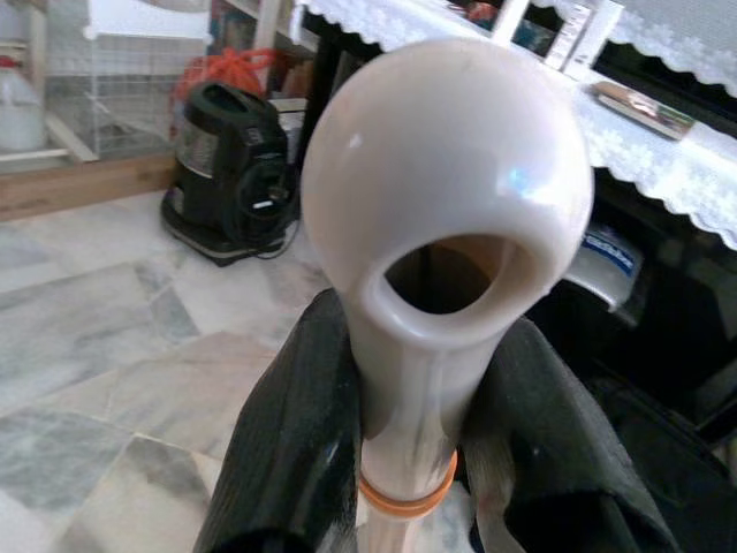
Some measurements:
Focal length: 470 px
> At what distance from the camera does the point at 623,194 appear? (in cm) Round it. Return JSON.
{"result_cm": 96}
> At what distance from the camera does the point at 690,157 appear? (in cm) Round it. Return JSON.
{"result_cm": 88}
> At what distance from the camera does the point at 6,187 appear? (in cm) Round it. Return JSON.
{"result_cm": 107}
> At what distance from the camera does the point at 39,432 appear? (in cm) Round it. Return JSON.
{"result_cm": 82}
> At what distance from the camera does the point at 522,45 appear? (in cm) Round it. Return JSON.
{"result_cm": 114}
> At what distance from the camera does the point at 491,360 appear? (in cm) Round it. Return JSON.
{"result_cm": 7}
